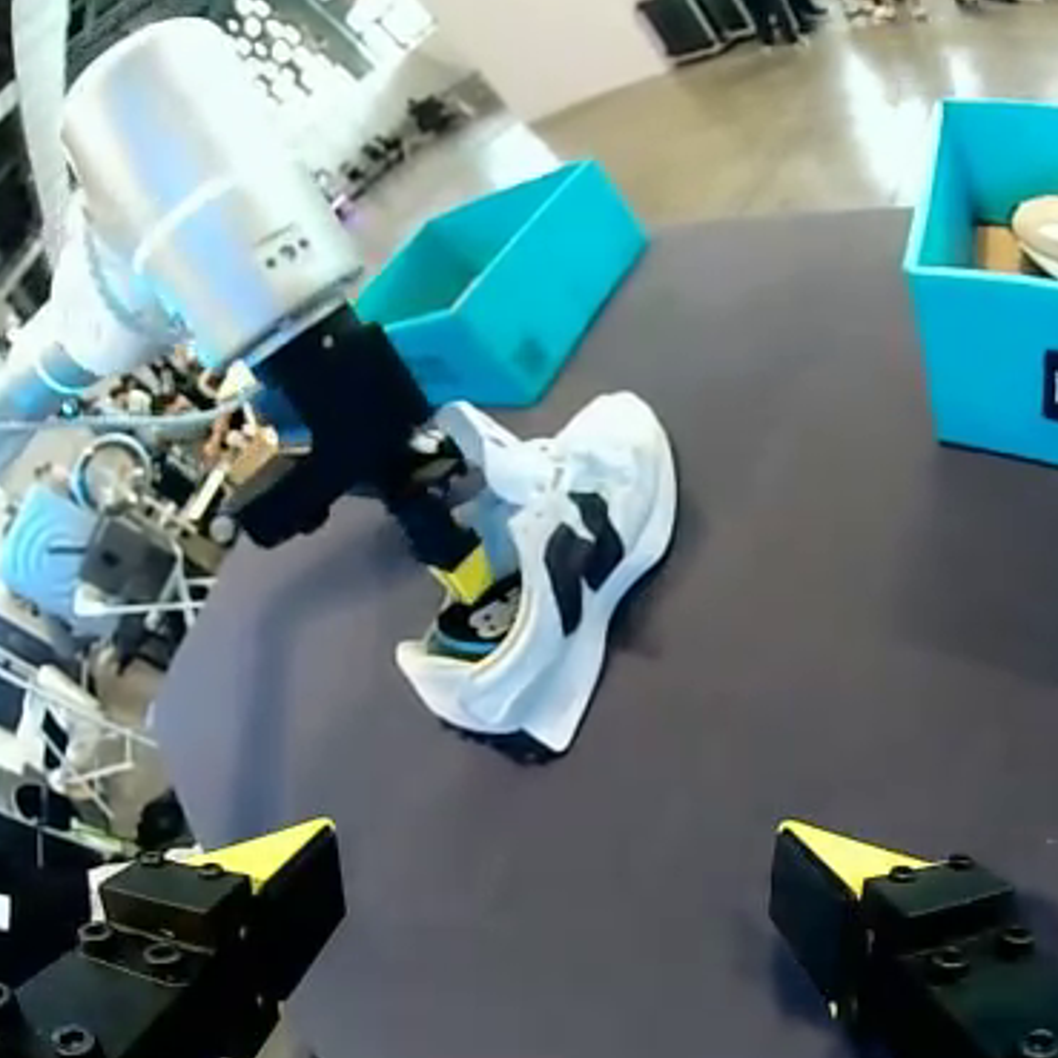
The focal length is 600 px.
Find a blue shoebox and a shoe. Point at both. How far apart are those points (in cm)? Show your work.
Blue shoebox: pixel (1007, 331), depth: about 22.8 cm
Shoe: pixel (592, 494), depth: about 40.8 cm
Difference across the image: about 22.6 cm
Depth difference = 40.8 - 22.8 = 18.0 cm
Total distance = sqrt(difference across the image^2 + depth difference^2) = sqrt(22.6^2 + 18.0^2) = 28.9 cm
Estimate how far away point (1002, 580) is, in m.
0.283
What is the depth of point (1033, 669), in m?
0.253
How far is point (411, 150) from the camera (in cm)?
543.7
